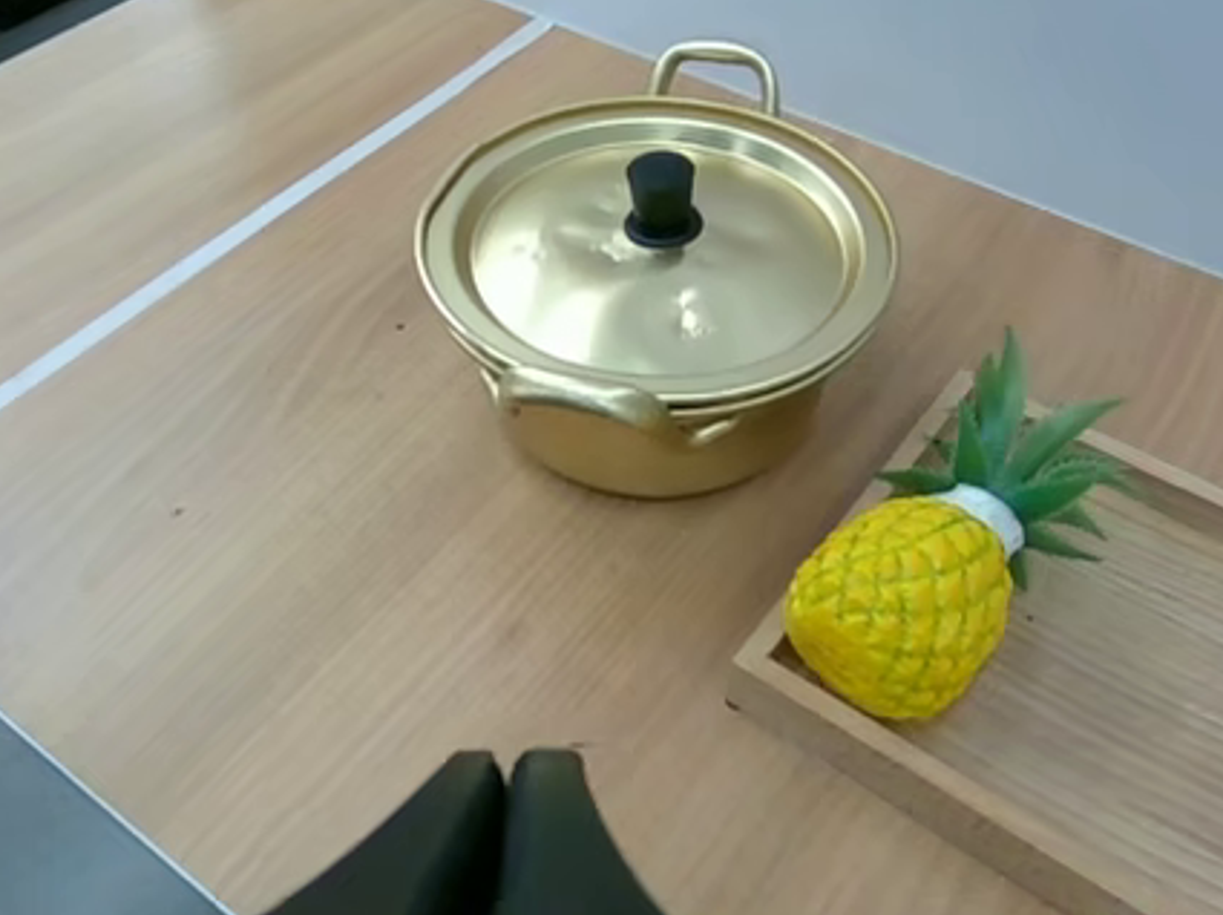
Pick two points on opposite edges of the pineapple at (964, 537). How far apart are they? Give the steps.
Real size ≈ 5.6 cm
Endpoints: (891, 473), (1019, 585)
Apparent size = √((1019 - 891)² + (585 - 473)²) = 170 px
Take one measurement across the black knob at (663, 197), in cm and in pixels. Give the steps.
Real size ≈ 3.2 cm
Endpoints: (663, 151), (663, 246)
Apparent size = 246 - 151 = 95 px
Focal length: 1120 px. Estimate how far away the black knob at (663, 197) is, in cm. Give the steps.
Distance from the camera = focal length · real size / apparent size = 1120 · 3.2 / 95 = 37.7 cm
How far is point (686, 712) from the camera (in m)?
0.360
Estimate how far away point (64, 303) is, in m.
0.485
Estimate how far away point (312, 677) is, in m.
0.367
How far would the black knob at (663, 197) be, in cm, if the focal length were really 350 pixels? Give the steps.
Distance from the camera = focal length · real size / apparent size = 350 · 3.2 / 95 = 11.8 cm
